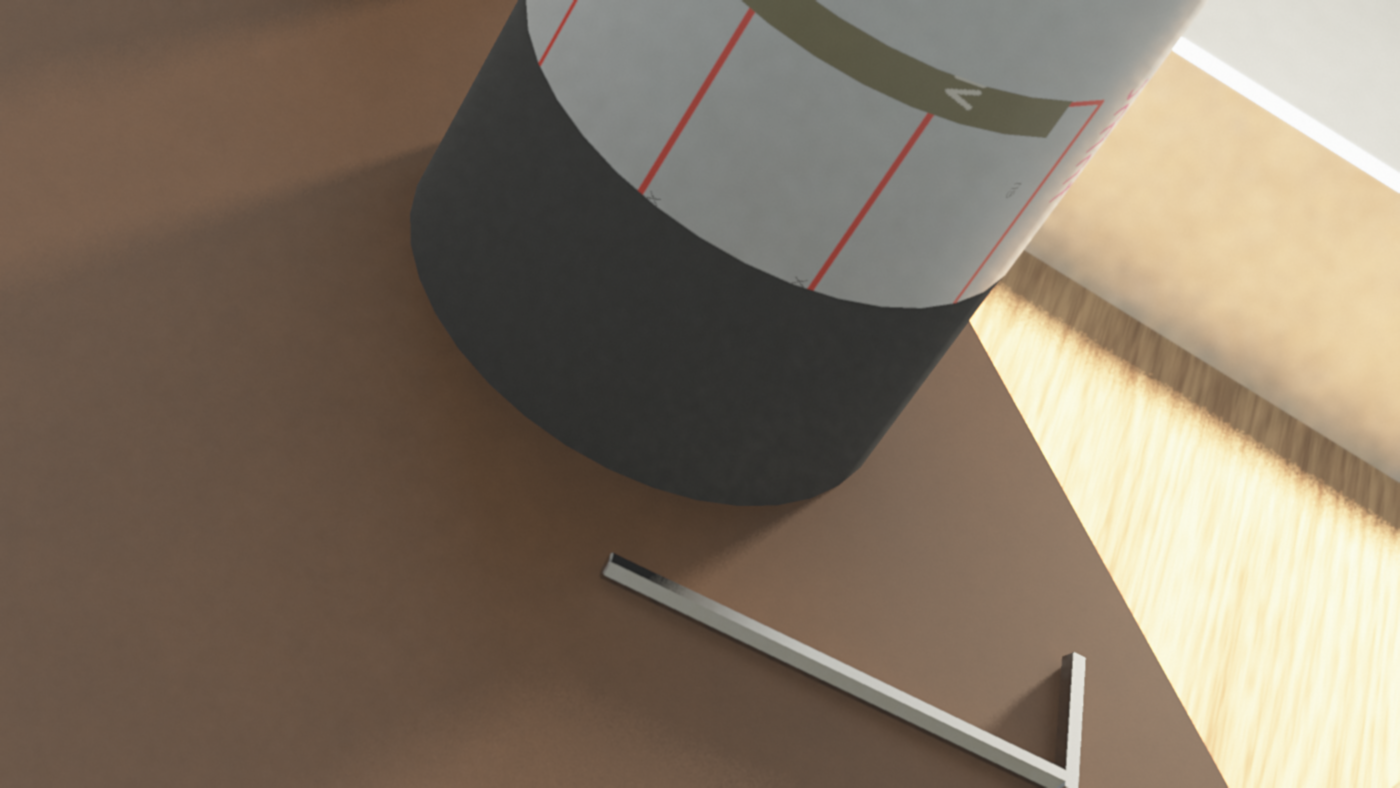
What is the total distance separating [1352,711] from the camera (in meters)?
1.490

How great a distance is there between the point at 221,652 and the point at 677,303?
0.246ft

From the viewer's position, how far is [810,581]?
375 millimetres

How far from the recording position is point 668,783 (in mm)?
336

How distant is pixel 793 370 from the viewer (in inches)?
14.16

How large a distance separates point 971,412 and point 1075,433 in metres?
1.143

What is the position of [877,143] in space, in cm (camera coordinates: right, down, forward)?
(2.1, -3.0, 33.4)

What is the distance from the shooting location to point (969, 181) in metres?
0.341

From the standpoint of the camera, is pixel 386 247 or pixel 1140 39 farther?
pixel 386 247

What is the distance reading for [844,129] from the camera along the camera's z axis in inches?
13.11

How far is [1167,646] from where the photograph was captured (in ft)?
4.769

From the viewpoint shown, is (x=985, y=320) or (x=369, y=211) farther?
(x=985, y=320)

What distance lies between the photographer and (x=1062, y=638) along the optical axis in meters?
0.391

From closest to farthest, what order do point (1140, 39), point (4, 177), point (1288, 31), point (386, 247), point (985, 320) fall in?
1. point (1140, 39)
2. point (4, 177)
3. point (386, 247)
4. point (985, 320)
5. point (1288, 31)

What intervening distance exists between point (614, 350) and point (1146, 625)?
3.714 ft

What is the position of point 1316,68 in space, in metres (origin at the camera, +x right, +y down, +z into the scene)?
(0.858, -0.453, 3.862)

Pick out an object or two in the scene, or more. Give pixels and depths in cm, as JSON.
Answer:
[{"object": "hex key", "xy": [869, 685], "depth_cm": 36.1}]

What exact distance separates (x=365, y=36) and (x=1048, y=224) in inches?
49.47
